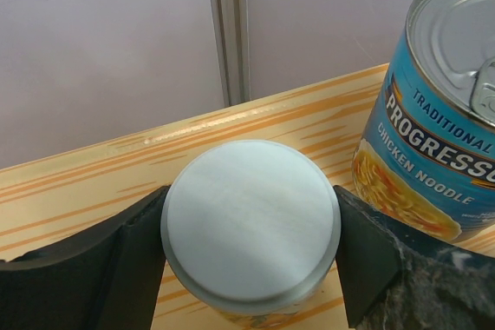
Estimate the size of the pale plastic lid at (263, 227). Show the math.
Real span ≈ 6.3 cm
Edge pixels: (161, 227), (340, 227)
Span in pixels = 340 − 161 = 179 px
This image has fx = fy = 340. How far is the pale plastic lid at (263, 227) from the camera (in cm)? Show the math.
Depth = focal length × real span / span in pixels = 340 × 6.3 / 179 = 12.0 cm
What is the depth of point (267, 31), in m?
0.40
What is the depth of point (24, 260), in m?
0.07
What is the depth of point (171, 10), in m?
0.35
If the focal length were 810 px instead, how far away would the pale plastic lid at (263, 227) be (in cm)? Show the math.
Depth = focal length × real span / span in pixels = 810 × 6.3 / 179 = 28.5 cm
